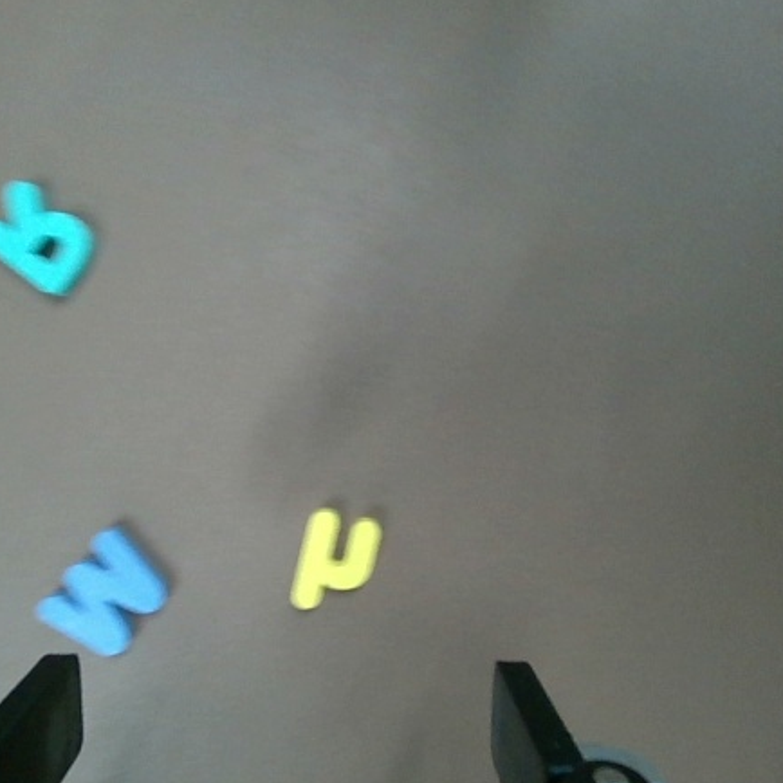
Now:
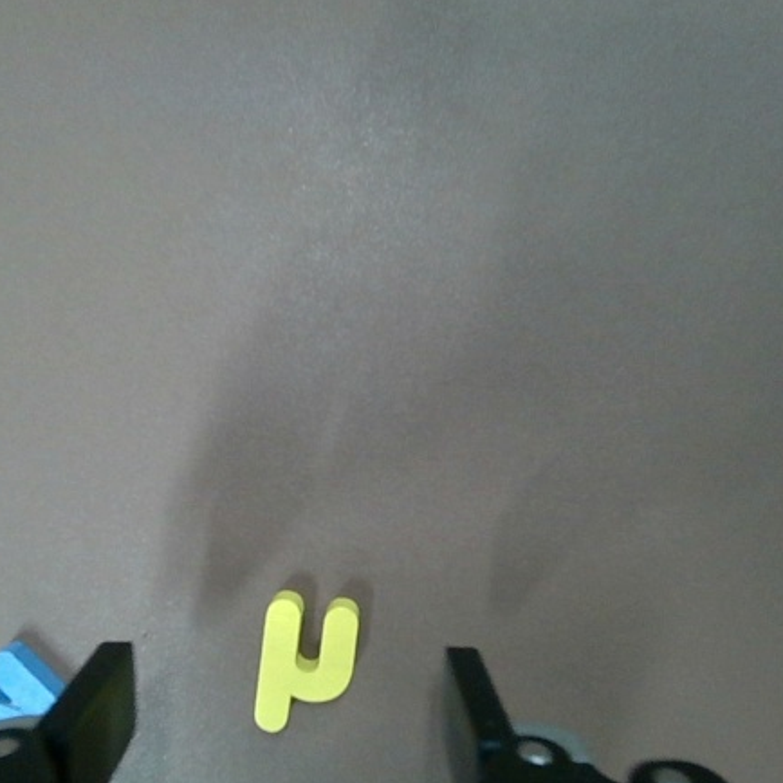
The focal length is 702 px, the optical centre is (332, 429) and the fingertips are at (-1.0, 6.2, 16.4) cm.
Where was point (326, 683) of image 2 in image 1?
[350, 576]
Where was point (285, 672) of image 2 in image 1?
[318, 566]
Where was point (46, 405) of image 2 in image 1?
[160, 350]
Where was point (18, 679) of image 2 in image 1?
[116, 555]
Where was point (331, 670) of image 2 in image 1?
[354, 567]
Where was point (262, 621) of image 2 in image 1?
[303, 529]
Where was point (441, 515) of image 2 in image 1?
[447, 464]
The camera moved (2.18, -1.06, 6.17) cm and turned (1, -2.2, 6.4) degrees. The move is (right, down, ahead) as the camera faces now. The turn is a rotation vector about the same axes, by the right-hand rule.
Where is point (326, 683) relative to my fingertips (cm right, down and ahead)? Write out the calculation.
Same point in image 1: (350, 576)
Lens distortion: small
Corrected for the turn = (350, 576) rotated by (-1, 2.2, -6.4) degrees = (394, 585)
Parallax in y = 585 - 683 = -98 px
Pixels from centre = 585 - 429 = 156 px
Depth = (focal length · move down - pixels from centre · move ahead) / parallax = (702 · (-1.06) - 156 · 6.17) / (-98) = (-744.12 - 962.52) / (-98) = -1706.64 / (-98) = 17.4 cm
Right of the camera = (x - centre x) · depth / focal length = (326 - 332) · 17.4 / 702 = -0.1 cm
Down from the camera = (y - centre y) · depth / focal length = (683 - 429) · 17.4 / 702 = 6.3 cm
From the fingertips = (right, down, depth) - fingertips = (-0.1, 6.3, 17.4) - (-1.0, 6.2, 16.4) = (0.9, 0.1, 1.0) cm
If I closed now, would that point be between the fingertips? maybe
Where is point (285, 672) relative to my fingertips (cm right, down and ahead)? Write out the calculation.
Same point in image 1: (318, 566)
Lens distortion: small
Corrected for the turn = (318, 566) rotated by (-1, 2.2, -6.4) degrees = (361, 578)
Parallax in y = 578 - 672 = -94 px
Pixels from centre = 578 - 429 = 149 px
Depth = (focal length · move down - pixels from centre · move ahead) / parallax = (702 · (-1.06) - 149 · 6.17) / (-94) = (-744.12 - 919.33) / (-94) = -1663.45 / (-94) = 17.7 cm
Right of the camera = (x - centre x) · depth / focal length = (285 - 332) · 17.7 / 702 = -1.2 cm
Down from the camera = (y - centre y) · depth / focal length = (672 - 429) · 17.7 / 702 = 6.1 cm
From the fingertips = (right, down, depth) - fingertips = (-1.2, 6.1, 17.7) - (-1.0, 6.2, 16.4) = (-0.2, -0.1, 1.3) cm
If I closed now, would that point be between the fingertips? maybe
